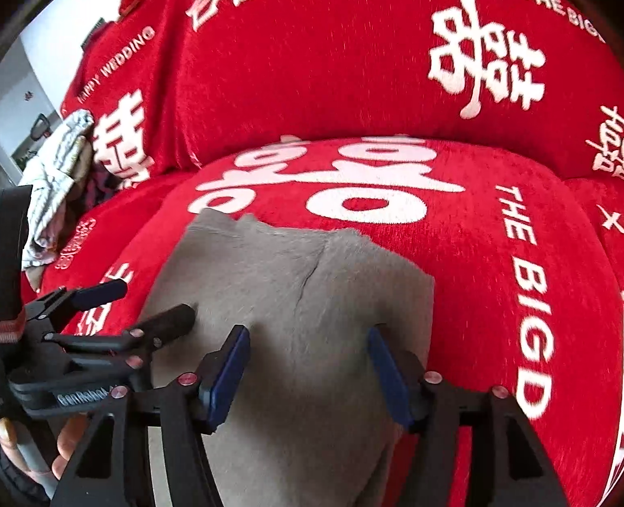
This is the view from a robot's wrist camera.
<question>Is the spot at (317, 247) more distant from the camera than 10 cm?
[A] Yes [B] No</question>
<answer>[A]</answer>
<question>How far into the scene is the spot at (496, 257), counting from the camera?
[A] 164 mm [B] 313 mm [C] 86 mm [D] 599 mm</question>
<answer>[A]</answer>
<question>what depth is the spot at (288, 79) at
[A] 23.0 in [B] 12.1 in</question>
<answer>[B]</answer>
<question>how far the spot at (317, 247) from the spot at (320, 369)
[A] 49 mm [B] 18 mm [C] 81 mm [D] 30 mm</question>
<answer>[C]</answer>
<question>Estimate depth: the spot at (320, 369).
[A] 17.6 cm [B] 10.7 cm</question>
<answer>[B]</answer>
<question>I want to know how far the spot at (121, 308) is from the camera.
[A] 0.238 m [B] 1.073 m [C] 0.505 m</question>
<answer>[A]</answer>
